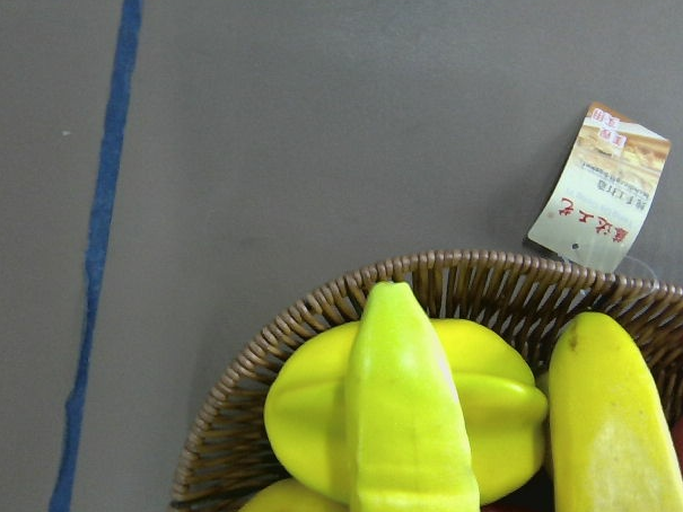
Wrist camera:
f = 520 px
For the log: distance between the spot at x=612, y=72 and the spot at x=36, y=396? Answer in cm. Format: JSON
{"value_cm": 30.8}

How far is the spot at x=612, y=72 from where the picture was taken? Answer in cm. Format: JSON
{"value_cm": 24.4}

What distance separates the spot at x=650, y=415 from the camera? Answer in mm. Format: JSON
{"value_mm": 165}

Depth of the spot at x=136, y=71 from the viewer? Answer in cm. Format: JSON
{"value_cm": 24.2}

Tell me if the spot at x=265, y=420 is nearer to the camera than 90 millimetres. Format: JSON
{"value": false}

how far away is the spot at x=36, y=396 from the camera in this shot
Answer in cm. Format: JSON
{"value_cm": 24.3}

